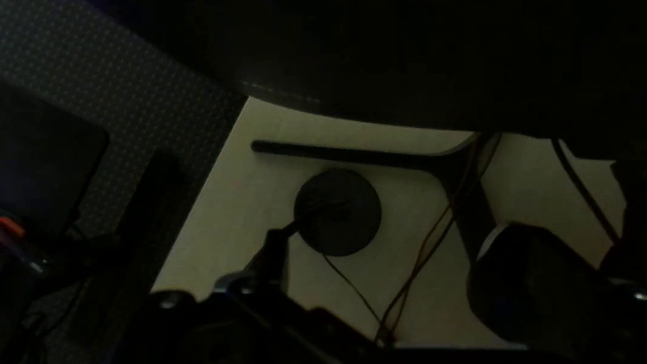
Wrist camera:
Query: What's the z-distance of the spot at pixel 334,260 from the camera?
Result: Roughly 61.5 cm from the viewpoint.
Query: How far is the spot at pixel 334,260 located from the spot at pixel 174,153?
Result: Roughly 88.5 cm in a straight line.
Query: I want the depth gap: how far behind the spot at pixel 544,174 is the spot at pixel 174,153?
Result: The spot at pixel 174,153 sits 70.5 cm further back.
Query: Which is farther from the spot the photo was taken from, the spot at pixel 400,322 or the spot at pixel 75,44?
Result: The more distant is the spot at pixel 75,44.
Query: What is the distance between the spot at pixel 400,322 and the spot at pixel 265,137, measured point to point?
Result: Around 32.0 cm.
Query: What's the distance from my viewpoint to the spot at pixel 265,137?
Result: Around 61.6 cm.
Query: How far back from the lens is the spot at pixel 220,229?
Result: I'd estimate 60.6 cm.
